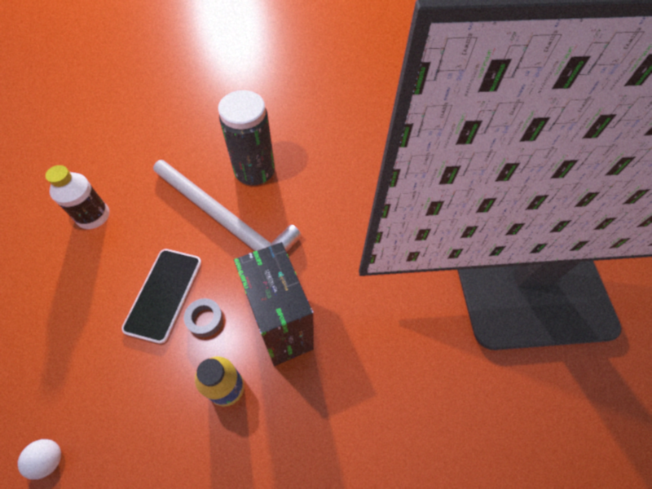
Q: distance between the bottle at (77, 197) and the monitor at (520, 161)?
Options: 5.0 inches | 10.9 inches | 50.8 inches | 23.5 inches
23.5 inches
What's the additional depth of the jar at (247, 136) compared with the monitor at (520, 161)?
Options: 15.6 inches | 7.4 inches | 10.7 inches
10.7 inches
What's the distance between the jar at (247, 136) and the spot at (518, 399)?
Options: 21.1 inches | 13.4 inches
21.1 inches
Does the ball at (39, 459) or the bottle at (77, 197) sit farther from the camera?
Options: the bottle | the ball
the bottle
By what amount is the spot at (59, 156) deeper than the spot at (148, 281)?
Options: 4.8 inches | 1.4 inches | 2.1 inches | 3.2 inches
4.8 inches
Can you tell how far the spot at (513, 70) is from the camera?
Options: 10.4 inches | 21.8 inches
10.4 inches
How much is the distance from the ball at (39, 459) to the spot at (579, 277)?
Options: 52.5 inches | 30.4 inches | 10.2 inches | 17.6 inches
30.4 inches
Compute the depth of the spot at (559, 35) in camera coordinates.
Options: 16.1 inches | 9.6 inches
9.6 inches
